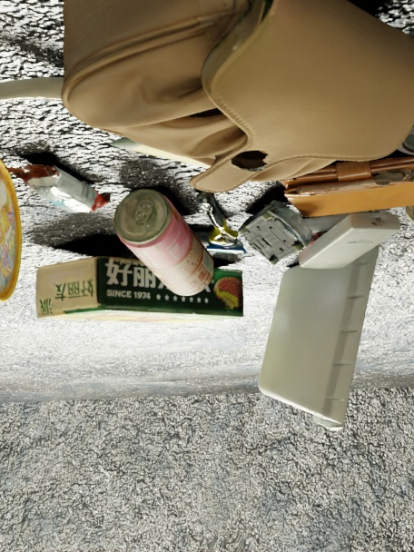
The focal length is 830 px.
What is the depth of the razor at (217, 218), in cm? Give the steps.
Opposite edges: (201, 192), (227, 254)
Physical span across the line of sight: about 6.8 cm
Apparent span = sqrt((227 - 201)^2 + (254 - 192)^2) = 67 px
Distance from the camera = focal length * physical span / apparent span = 830 * 6.8 / 67 = 84.2 cm
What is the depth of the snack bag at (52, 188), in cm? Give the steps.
Opposite edges: (13, 167), (93, 211)
Physical span across the line of sight: about 7.9 cm
Apparent span = sqrt((93 - 13)^2 + (211 - 167)^2) = 91 px
Distance from the camera = focal length * physical span / apparent span = 830 * 7.9 / 91 = 72.1 cm
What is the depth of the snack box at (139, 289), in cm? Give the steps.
Opposite edges: (35, 286), (243, 292)
Physical span across the line of sight: about 24.8 cm
Apparent span = sqrt((243 - 35)^2 + (292 - 286)^2) = 208 px
Distance from the camera = focal length * physical span / apparent span = 830 * 24.8 / 208 = 99.0 cm
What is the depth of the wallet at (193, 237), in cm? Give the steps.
Opposite edges: (127, 248), (208, 243)
Physical span across the line of sight: about 9.1 cm
Apparent span = sqrt((208 - 127)^2 + (248 - 243)^2) = 81 px
Distance from the camera = focal length * physical span / apparent span = 830 * 9.1 / 81 = 93.2 cm
